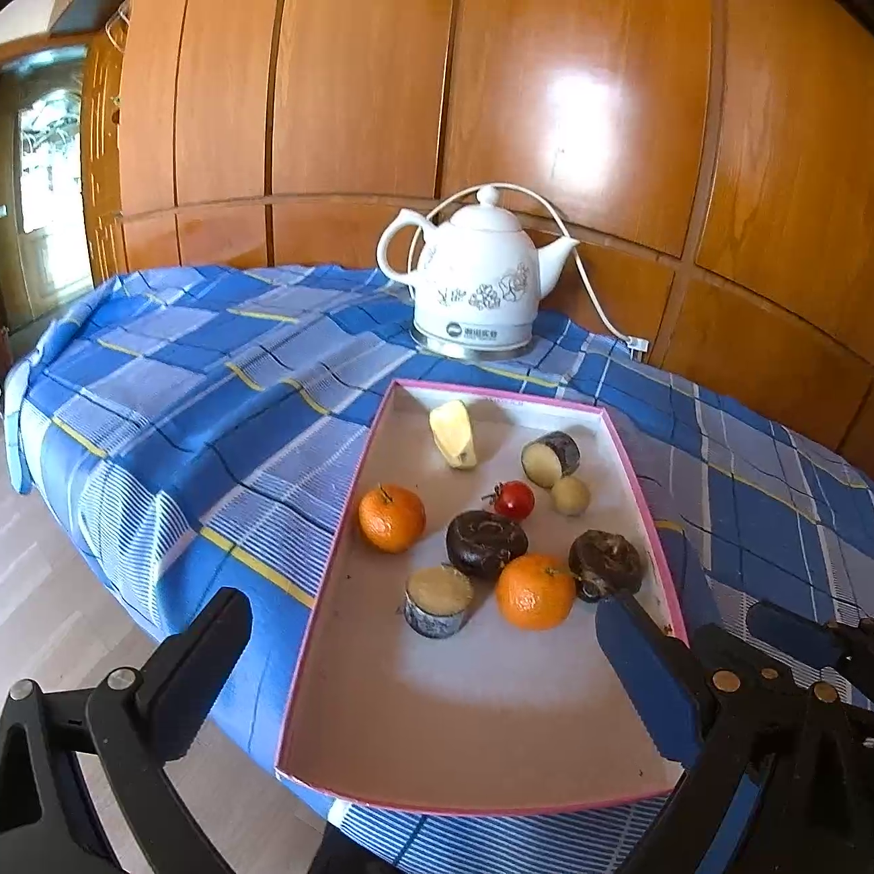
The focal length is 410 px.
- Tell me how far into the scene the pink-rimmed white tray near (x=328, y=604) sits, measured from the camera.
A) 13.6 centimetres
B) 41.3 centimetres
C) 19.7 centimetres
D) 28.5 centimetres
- C
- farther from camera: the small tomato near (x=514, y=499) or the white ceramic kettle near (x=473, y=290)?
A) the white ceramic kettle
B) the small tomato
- A
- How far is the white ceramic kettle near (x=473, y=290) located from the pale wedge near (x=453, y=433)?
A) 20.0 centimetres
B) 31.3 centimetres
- A
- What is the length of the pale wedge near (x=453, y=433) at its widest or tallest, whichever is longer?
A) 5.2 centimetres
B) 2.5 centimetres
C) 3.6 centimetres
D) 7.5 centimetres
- A
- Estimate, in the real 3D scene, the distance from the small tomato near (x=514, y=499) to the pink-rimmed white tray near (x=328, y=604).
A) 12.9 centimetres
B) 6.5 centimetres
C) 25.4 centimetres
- A
